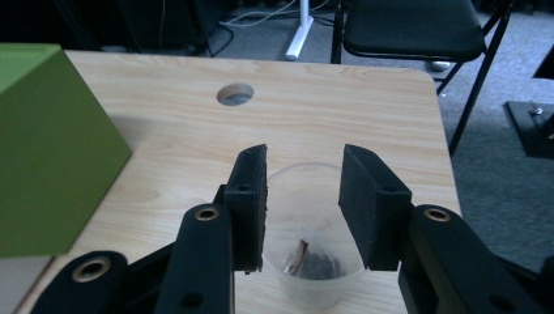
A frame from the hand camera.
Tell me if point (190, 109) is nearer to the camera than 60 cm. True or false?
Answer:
True.
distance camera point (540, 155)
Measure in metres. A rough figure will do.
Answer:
0.98 m.
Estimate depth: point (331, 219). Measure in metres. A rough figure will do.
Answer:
0.19 m.
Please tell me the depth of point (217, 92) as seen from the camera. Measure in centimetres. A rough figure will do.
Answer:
39 cm.
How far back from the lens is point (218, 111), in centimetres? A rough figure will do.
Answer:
36 cm.
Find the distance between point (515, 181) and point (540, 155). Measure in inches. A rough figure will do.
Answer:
6 in.
